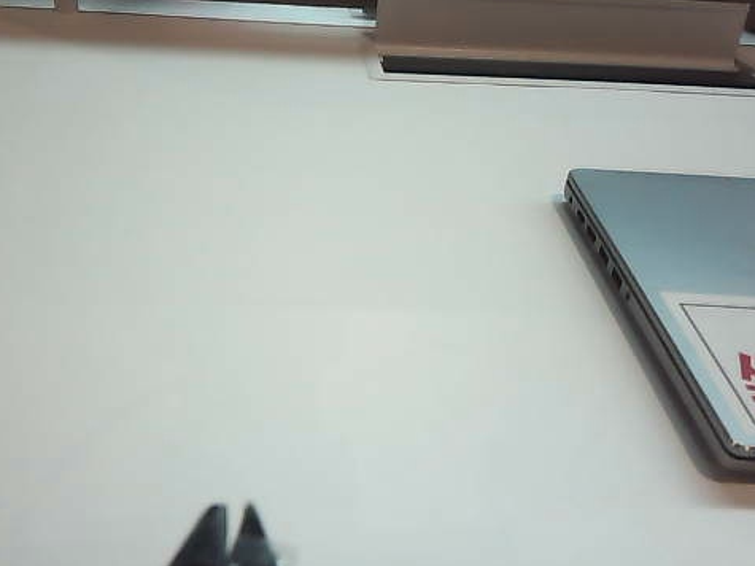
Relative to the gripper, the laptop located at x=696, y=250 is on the right.
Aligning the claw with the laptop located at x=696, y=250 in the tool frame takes 22 centimetres to the right and 11 centimetres down.
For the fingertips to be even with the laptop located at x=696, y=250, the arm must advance 27 centimetres.
